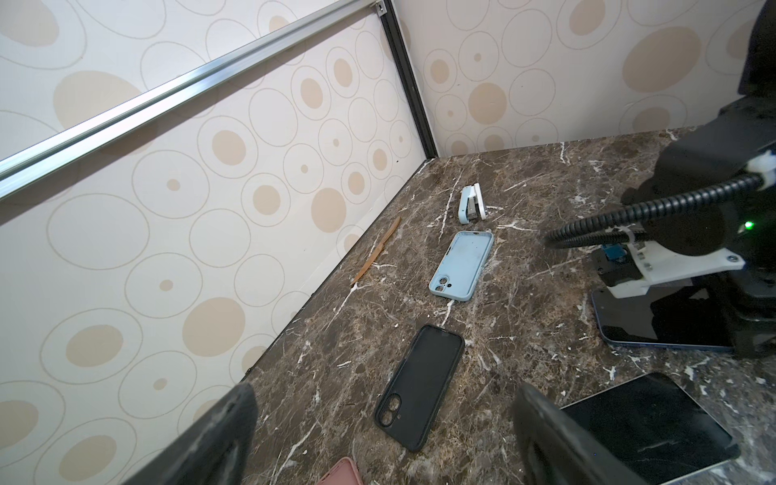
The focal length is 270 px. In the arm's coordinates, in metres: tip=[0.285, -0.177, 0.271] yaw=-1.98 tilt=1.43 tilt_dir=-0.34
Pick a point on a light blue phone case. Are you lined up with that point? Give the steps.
Light blue phone case: pixel (454, 281)
Going straight down, the gripper lands: below the image
Error right in the image ≈ 0.014 m
Error up in the image ≈ 0.296 m
Image right, in the arm's axes = (cos(yaw), sin(yaw)) = (cos(-1.98), sin(-1.98)) = (-0.398, -0.917)
Image up, in the arm's axes = (-sin(yaw), cos(yaw)) = (0.917, -0.398)
Move = error right × image right + error up × image up = 0.014 × (-0.398, -0.917) + 0.296 × (0.917, -0.398) = (0.266, -0.131) m
Target = tip + move = (0.285, -0.177) + (0.266, -0.131) = (0.551, -0.308) m
Length of the move = √(0.266² + (-0.131)²) = 0.297 m
Lined up (within 0.02 m)? 0.297 ≥ 0.02, so no
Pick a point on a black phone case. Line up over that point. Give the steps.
Black phone case: pixel (424, 372)
Going straight down, the gripper lands: below the image
Error right in the image ≈ -0.058 m
Error up in the image ≈ 0.162 m
Image right, in the arm's axes = (cos(yaw), sin(yaw)) = (cos(-1.98), sin(-1.98)) = (-0.398, -0.917)
Image up, in the arm's axes = (-sin(yaw), cos(yaw)) = (0.917, -0.398)
Move = error right × image right + error up × image up = -0.058 × (-0.398, -0.917) + 0.162 × (0.917, -0.398) = (0.172, -0.011) m
Target = tip + move = (0.285, -0.177) + (0.172, -0.011) = (0.457, -0.188) m
Length of the move = √(0.172² + (-0.011)²) = 0.172 m
Lined up before moving (within 0.02 m)? 0.172 ≥ 0.02, so no
